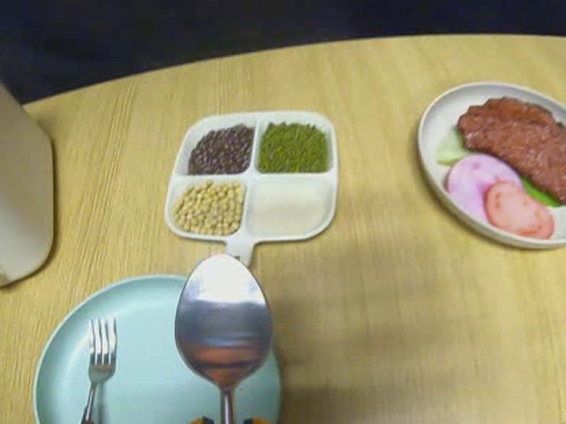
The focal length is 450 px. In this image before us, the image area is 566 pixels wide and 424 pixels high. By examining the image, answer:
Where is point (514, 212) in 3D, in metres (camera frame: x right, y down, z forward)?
(0.200, -0.003, 0.350)

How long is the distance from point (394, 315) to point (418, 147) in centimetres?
17.6

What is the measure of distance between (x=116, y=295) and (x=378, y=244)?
223 millimetres

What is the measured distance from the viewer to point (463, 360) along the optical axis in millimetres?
299

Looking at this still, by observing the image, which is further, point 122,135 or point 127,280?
point 122,135

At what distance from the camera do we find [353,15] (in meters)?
0.59

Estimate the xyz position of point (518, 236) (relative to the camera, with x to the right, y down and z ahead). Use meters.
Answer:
(0.195, 0.019, 0.333)

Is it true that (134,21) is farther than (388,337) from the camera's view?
Yes

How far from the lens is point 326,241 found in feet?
1.24

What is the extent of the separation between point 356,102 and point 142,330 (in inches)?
13.95

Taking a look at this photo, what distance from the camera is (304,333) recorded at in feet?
1.08

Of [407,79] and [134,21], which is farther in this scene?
[134,21]

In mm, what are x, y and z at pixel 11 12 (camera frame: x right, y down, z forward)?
(-417, -380, 553)

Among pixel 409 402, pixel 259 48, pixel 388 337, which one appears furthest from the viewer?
pixel 259 48

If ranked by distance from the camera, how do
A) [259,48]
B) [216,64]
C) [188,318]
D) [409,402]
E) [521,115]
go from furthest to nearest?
[259,48]
[216,64]
[521,115]
[409,402]
[188,318]

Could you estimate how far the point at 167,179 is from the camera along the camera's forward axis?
45.6 centimetres

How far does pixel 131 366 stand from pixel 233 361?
220 millimetres

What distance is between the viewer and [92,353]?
1.056 ft

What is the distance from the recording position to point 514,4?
0.55 metres

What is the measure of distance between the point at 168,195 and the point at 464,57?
1.389 ft

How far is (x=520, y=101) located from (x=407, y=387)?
13.64 inches

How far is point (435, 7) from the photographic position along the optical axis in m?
0.57

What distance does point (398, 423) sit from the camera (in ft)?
0.91
